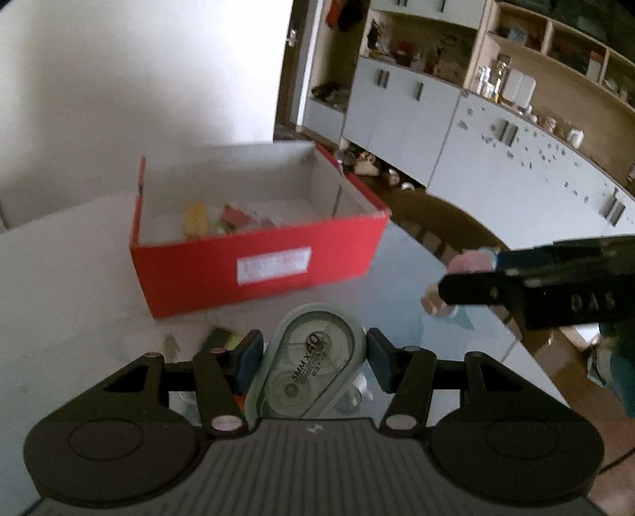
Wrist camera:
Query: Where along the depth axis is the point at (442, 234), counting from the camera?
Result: Its depth is about 558 mm.
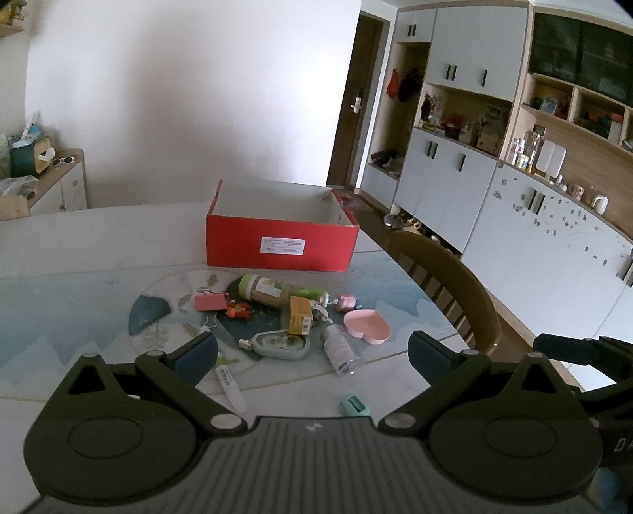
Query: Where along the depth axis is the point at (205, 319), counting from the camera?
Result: Its depth is about 413 mm.
